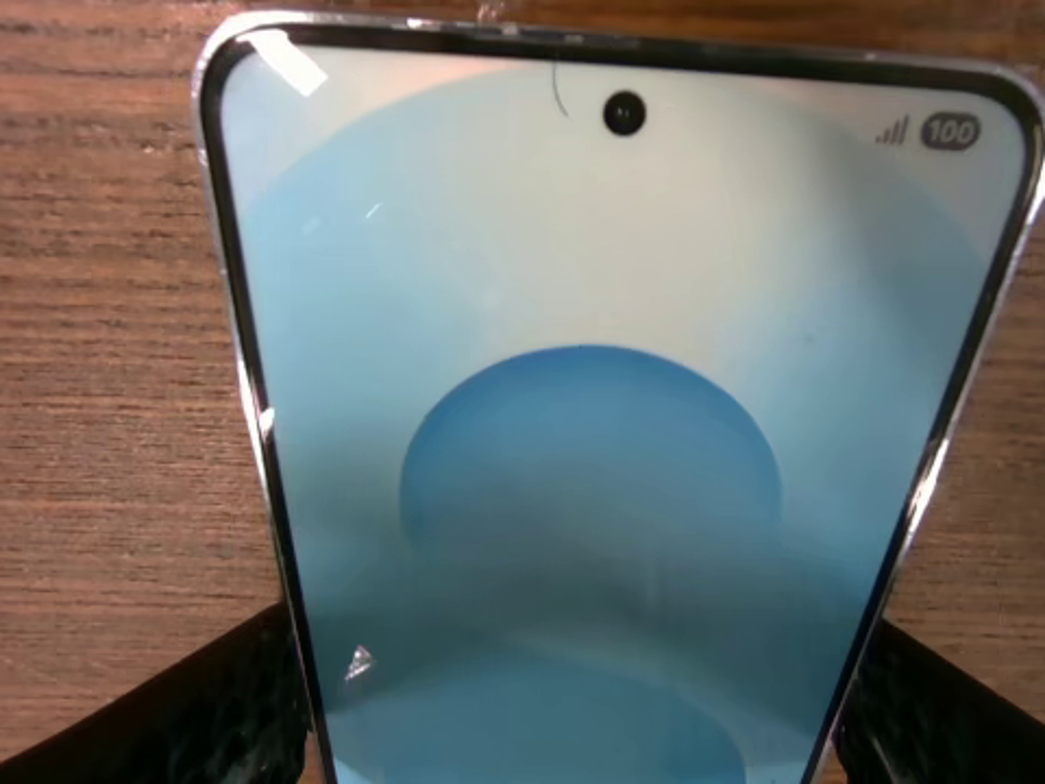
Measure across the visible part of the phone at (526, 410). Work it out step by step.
Real size ≈ 7.0 cm
Edge pixels: (242, 392), (946, 437)
Size in pixels = √((946 - 242)² + (437 - 392)²) = 705 px
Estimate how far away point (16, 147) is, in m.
0.07
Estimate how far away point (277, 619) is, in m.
0.09
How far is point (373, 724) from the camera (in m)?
0.09
